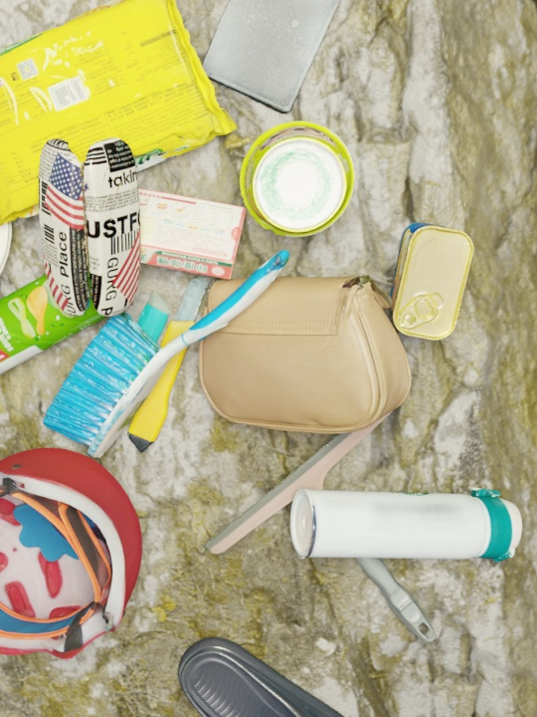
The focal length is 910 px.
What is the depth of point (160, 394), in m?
0.938
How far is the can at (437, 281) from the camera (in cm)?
85.9
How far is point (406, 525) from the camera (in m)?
0.866
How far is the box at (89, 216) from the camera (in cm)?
83.1
